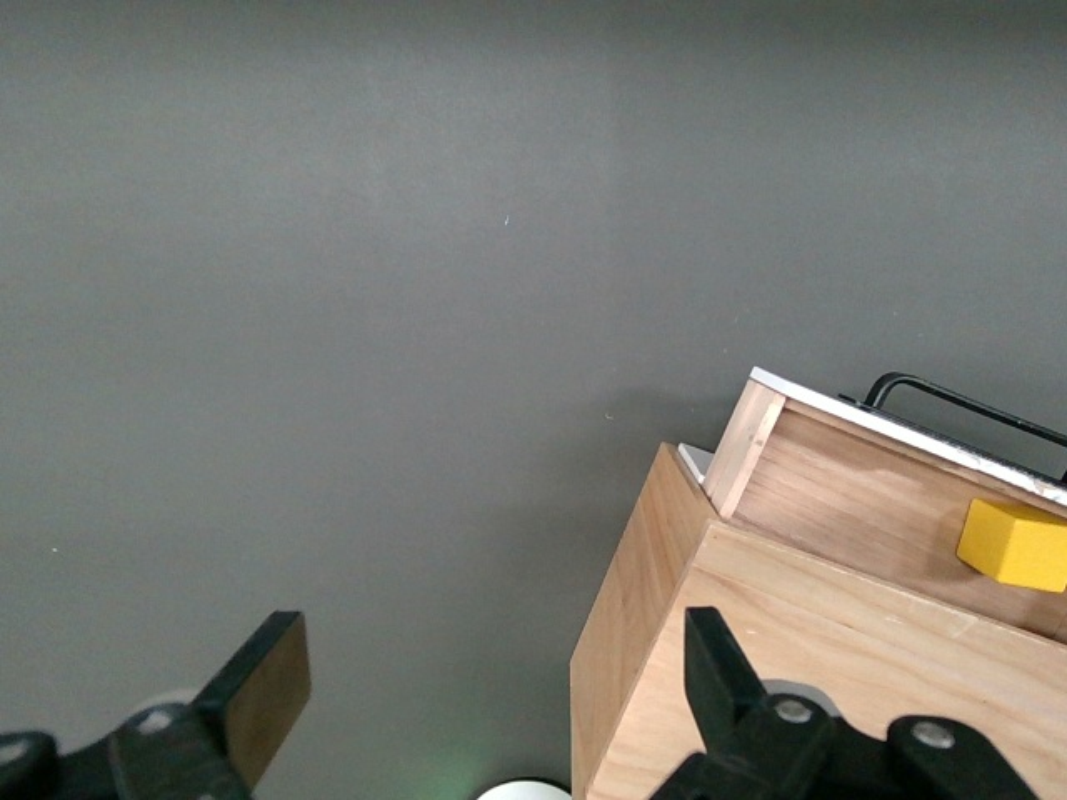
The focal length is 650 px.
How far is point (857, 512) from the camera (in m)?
0.497
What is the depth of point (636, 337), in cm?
60.2
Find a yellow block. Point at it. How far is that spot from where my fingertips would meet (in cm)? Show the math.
Where the fingertips would meet: at (498, 651), depth ≈ 16.4 cm
Yellow block: at (1012, 542), depth ≈ 45.2 cm
Ahead = object depth − fingertip depth = 45.2 − 16.4 = 28.8 cm
Right of the fingertips ≈ 34.5 cm
Down from the fingertips ≈ 3.3 cm
Straight-line distance = √(ahead² + right² + down²) = √(28.8² + 34.5² + 3.3²) = 45.1 cm
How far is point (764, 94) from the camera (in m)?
0.556
